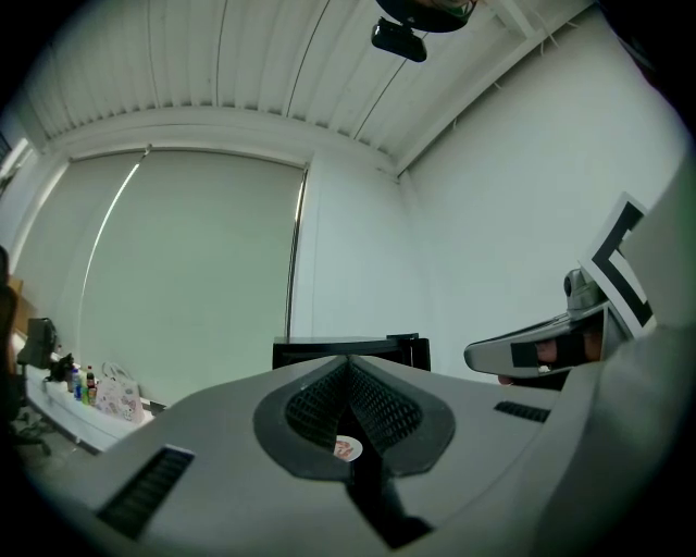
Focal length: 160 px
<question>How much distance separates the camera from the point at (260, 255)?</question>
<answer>Roughly 1114 millimetres from the viewpoint.</answer>
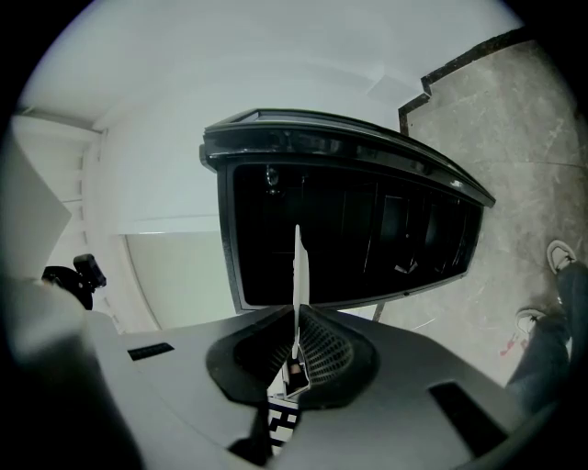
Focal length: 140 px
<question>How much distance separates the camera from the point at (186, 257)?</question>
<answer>Roughly 977 millimetres from the viewpoint.</answer>
